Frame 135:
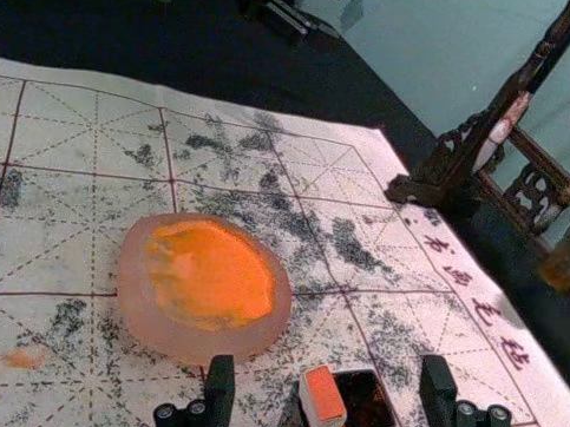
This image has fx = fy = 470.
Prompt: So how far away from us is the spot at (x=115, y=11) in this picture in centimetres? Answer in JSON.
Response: {"answer_cm": 52.6}

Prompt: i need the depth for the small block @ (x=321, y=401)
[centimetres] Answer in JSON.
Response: {"answer_cm": 15.0}

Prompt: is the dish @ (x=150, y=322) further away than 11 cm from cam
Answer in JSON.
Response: {"answer": true}

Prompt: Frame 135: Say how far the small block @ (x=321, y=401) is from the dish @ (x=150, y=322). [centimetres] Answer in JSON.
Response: {"answer_cm": 10.4}

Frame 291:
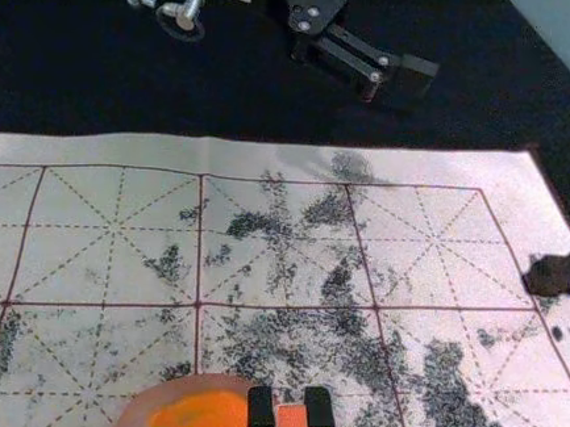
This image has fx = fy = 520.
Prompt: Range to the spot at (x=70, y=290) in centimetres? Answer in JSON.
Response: {"answer_cm": 26.9}

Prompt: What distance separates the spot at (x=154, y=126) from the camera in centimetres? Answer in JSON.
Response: {"answer_cm": 36.8}

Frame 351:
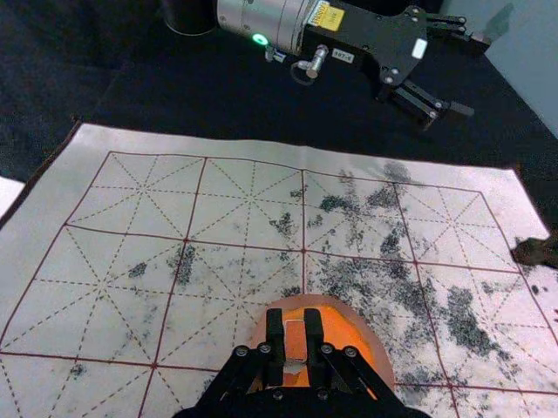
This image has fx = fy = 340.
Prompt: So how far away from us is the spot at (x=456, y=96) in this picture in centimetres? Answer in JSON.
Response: {"answer_cm": 50.2}

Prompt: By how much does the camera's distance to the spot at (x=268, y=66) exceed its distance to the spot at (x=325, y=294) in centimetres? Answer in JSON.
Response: {"answer_cm": 22.5}

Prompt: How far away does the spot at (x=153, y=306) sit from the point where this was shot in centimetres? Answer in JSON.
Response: {"answer_cm": 24.4}

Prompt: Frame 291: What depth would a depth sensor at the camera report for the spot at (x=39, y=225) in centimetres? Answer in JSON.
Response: {"answer_cm": 29.4}

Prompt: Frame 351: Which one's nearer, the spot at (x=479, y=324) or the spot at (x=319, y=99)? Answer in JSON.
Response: {"answer": "spot at (x=479, y=324)"}

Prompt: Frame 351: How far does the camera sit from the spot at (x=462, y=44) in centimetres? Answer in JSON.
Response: {"answer_cm": 28.9}

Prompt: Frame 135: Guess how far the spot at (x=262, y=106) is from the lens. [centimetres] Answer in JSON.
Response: {"answer_cm": 47.6}

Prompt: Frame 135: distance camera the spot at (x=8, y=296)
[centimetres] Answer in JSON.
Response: {"answer_cm": 22.1}

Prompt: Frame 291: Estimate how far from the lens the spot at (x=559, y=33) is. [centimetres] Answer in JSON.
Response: {"answer_cm": 53.3}

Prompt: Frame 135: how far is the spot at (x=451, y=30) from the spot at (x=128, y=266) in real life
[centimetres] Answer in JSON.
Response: {"answer_cm": 52.0}

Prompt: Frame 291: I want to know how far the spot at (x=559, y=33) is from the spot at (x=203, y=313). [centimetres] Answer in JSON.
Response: {"answer_cm": 47.2}

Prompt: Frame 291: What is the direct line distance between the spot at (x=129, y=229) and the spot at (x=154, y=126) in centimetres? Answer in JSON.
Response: {"answer_cm": 9.8}

